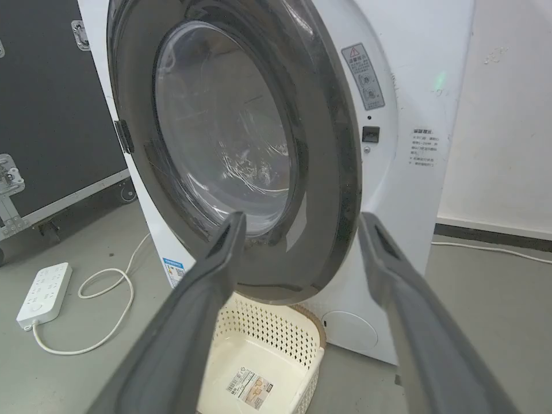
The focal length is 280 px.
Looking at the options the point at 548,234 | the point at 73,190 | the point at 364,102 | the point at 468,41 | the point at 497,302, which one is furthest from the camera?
the point at 73,190

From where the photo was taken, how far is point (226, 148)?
50.9cm

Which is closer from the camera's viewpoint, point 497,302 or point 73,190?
point 497,302

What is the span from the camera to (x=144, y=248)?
1041mm

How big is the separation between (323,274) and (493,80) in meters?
0.739

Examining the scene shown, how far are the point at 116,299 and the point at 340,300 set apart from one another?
659 millimetres

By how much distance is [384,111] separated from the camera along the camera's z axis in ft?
1.142

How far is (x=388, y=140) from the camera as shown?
36.0cm

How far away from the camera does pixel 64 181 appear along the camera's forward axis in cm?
107.0

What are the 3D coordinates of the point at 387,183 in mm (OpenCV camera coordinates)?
(152, -32, 374)

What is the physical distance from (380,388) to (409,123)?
50.4 cm

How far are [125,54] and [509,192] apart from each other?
3.227ft

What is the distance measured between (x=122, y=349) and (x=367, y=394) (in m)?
0.554

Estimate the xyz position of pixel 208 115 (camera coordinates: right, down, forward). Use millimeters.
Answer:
(-116, -156, 489)

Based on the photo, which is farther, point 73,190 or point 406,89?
point 73,190

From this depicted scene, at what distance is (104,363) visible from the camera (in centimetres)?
64.7

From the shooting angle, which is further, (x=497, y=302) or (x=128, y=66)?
(x=497, y=302)

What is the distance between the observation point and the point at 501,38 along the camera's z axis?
0.623m

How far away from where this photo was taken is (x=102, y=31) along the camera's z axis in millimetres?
482

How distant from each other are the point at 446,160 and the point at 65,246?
1.301 meters

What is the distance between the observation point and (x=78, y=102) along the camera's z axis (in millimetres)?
1069

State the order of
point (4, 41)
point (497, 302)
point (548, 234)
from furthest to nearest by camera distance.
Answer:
point (4, 41) → point (548, 234) → point (497, 302)

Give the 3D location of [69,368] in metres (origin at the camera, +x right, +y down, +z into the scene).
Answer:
(-0.471, 0.368, 0.648)
